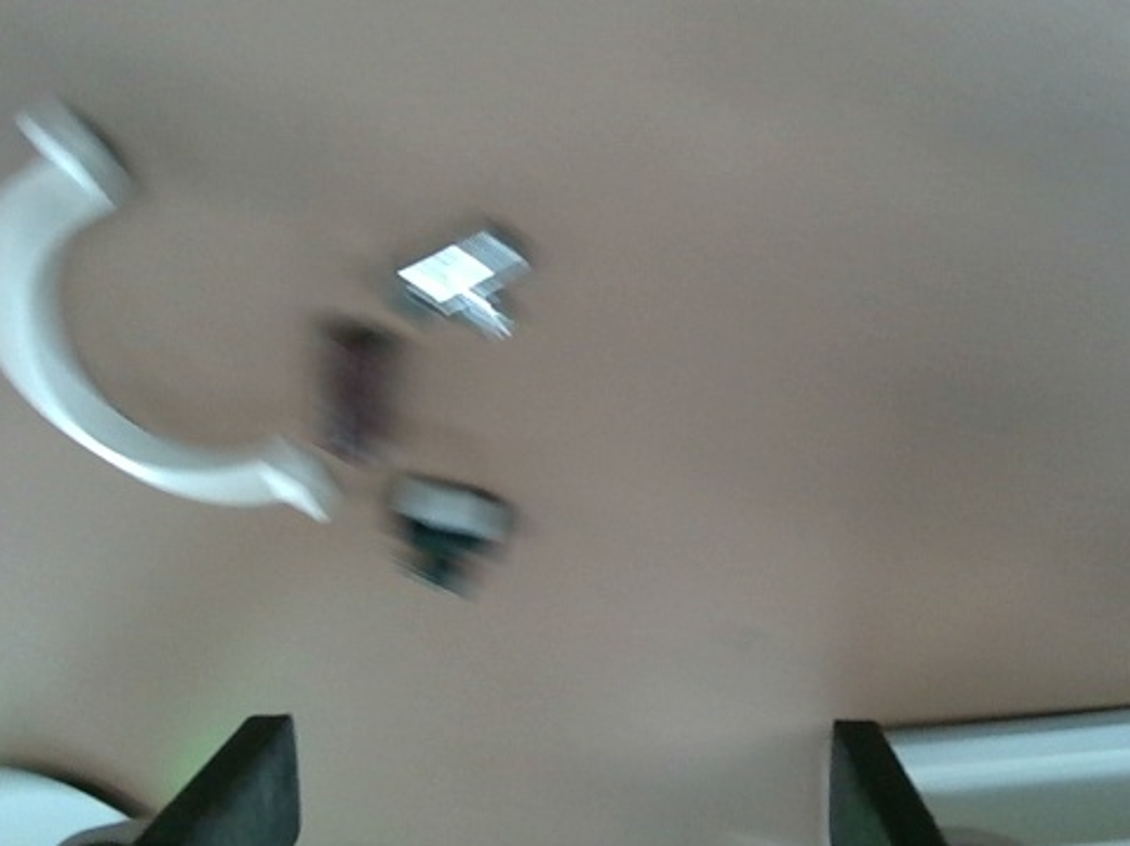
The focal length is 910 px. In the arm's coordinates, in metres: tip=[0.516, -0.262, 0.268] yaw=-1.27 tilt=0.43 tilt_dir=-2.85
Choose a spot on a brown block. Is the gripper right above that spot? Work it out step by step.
Brown block: pixel (358, 384)
Going straight down, the gripper lands at: (594, 256)
Offset right in the picture ≈ -0.111 m
Offset up in the picture ≈ -0.053 m
Picture right, in the arm's axes = (cos(yaw), sin(yaw)) = (cos(-1.27), sin(-1.27)) = (0.296, -0.955)
Picture up, in the arm's axes = (-sin(yaw), cos(yaw)) = (0.955, 0.296)
Move = offset right * picture right + offset up * picture up = -0.111 * (0.296, -0.955) + (-0.053) * (0.955, 0.296) = (-0.083, 0.090) m
Target = tip + move = (0.516, -0.262) + (-0.083, 0.090) = (0.433, -0.172) m
Distance to move = sqrt((-0.083)^2 + 0.090^2) = 0.122 m
Lined up (within 0.02 m)? 0.122 >= 0.02, so no
